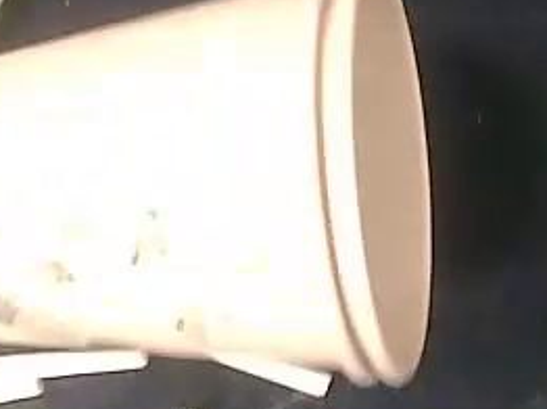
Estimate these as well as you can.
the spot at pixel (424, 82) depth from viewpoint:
8 inches
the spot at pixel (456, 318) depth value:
8 inches
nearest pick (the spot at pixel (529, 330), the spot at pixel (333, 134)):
the spot at pixel (333, 134)
